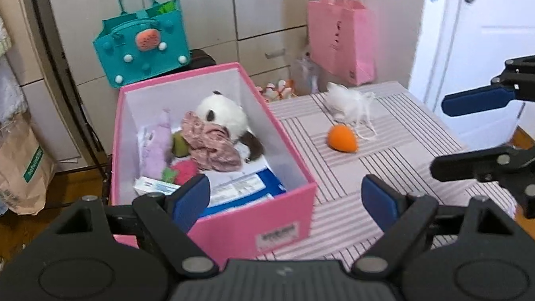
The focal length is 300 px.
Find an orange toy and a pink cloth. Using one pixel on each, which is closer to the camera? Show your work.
Orange toy: pixel (342, 139), depth ≈ 46.3 cm
Pink cloth: pixel (212, 148), depth ≈ 40.0 cm
Compare the depths: 40.0 < 46.3
Closer: pink cloth
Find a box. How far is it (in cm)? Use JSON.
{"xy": [245, 232], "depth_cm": 27.9}
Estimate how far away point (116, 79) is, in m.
0.873
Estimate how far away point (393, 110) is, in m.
0.574
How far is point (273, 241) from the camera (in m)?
0.311
